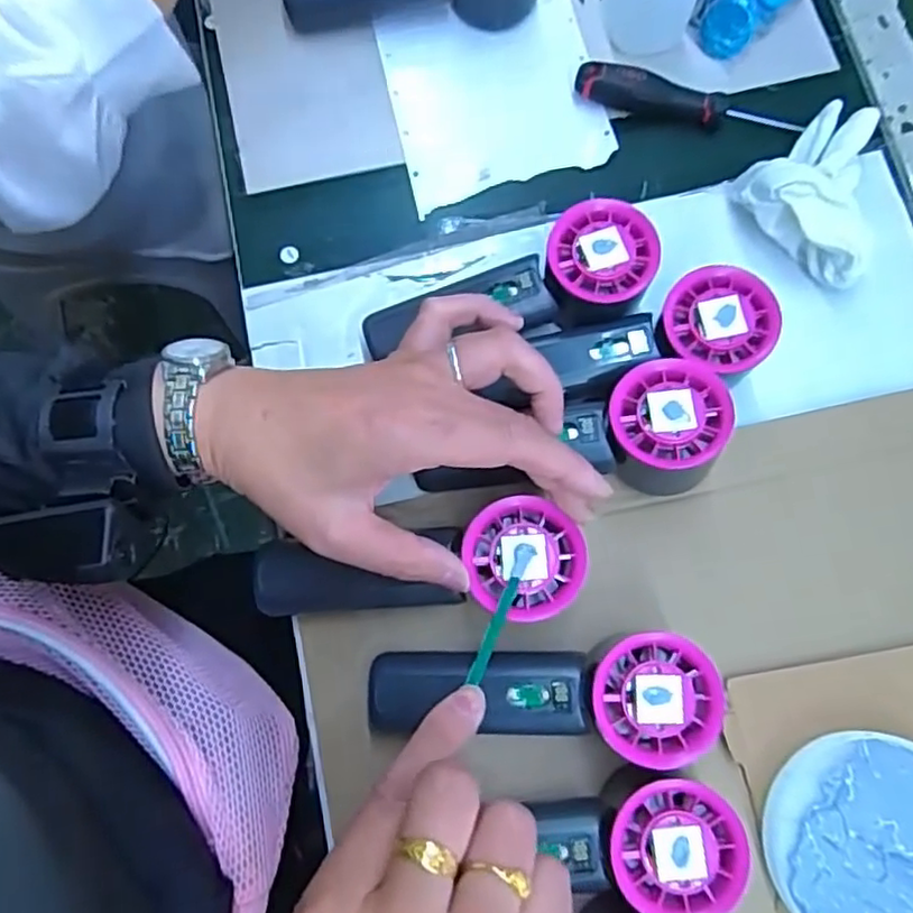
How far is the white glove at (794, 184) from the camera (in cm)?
40.3
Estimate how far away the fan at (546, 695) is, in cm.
33.8
